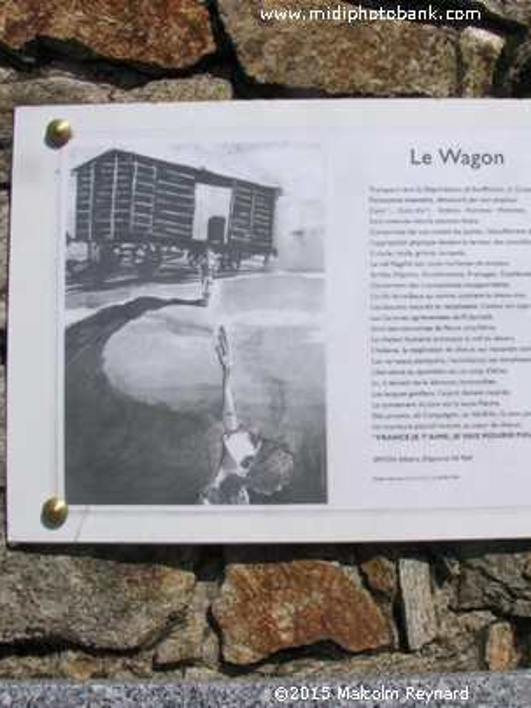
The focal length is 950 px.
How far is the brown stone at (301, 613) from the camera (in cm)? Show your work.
Opposite edges: (213, 619), (373, 598)
Physical size ~ 10.6 cm
Size in the image = sqrt((373 - 213)**2 + (619 - 598)**2) = 161 px
Distance from the camera = focal length * physical size / size in the image = 950 * 10.6 / 161 = 62.5 cm
